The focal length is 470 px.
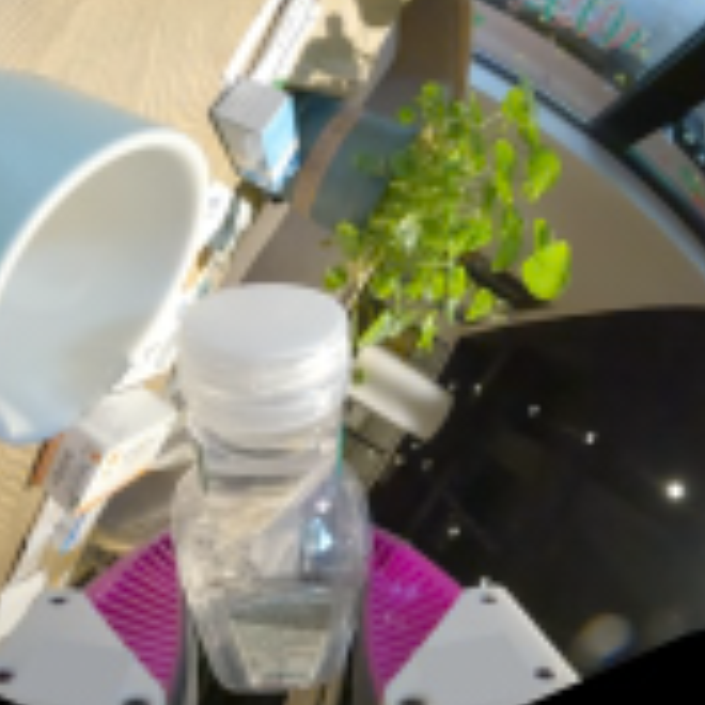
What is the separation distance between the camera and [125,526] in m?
1.062

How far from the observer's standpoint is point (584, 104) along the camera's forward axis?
140.7 cm

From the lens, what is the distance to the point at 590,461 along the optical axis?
300.8cm

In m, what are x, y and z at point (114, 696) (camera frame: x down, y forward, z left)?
(0.062, 0.057, 0.039)

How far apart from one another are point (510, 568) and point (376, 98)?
3387 millimetres

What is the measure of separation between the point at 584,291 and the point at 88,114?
10.728 ft

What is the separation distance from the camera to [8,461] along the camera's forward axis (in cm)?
25.7

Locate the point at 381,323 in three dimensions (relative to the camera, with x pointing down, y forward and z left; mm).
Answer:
(-28, 442, -28)

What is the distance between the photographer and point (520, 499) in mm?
3603

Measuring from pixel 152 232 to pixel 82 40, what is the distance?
101mm

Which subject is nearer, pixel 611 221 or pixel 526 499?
pixel 611 221

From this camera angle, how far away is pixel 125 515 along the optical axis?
43.04 inches

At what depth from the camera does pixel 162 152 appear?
0.091 metres

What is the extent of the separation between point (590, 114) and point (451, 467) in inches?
162.67

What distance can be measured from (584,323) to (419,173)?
3771mm

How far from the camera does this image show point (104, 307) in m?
0.132

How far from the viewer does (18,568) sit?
34.8 centimetres

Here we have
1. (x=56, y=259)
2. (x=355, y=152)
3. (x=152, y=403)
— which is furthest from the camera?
(x=152, y=403)

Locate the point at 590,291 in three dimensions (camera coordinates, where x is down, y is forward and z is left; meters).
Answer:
(-0.396, 2.829, -1.620)

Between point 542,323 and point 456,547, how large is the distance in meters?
2.268

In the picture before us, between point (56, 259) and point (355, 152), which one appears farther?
point (355, 152)

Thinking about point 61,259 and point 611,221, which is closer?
point 61,259

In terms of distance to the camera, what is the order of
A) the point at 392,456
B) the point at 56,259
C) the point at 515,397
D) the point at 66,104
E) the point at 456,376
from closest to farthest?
1. the point at 66,104
2. the point at 56,259
3. the point at 515,397
4. the point at 456,376
5. the point at 392,456
